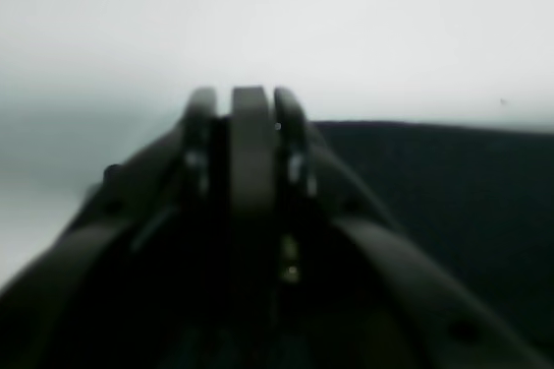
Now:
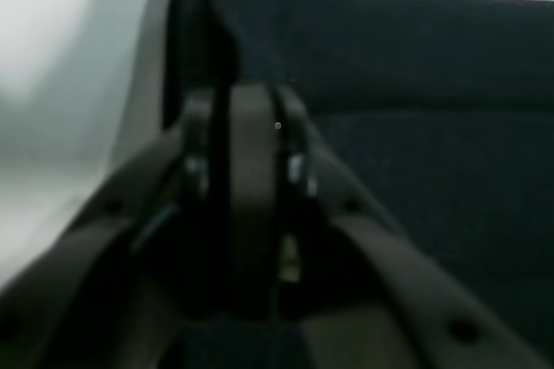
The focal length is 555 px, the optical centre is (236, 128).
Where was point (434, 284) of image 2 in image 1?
on the gripper
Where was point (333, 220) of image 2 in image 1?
on the gripper
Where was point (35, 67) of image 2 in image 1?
out of view
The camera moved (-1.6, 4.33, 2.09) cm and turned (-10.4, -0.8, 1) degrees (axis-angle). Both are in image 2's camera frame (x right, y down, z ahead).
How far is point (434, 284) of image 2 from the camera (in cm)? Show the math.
Match in image 1: it moves with the camera, so can't triangulate
Depth by eye ≈ 7.0 cm
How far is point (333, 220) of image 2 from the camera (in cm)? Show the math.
Match in image 1: it moves with the camera, so can't triangulate
Depth by eye ≈ 8.2 cm
